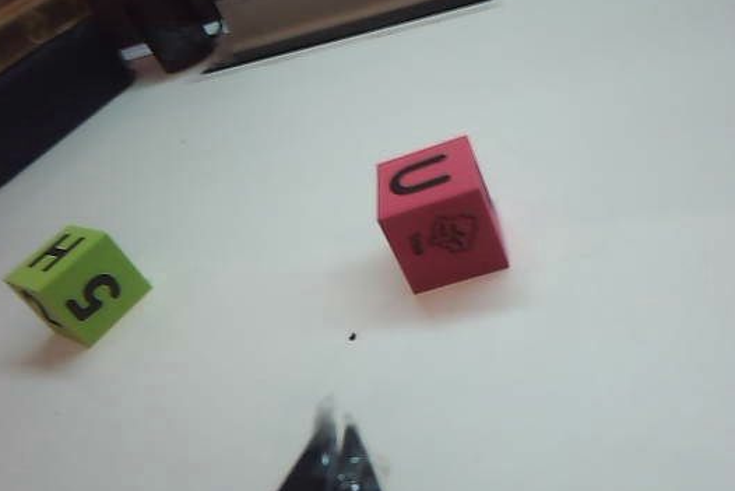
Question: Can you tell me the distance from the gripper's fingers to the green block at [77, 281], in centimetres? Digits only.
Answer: 34.0

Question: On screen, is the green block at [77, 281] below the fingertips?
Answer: no

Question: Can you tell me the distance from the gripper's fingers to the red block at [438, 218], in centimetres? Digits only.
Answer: 20.2

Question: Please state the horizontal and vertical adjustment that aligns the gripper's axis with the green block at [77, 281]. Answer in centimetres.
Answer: left 18.7 and down 16.3

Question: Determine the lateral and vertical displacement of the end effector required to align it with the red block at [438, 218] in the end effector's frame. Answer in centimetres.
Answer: right 2.4 and down 8.3

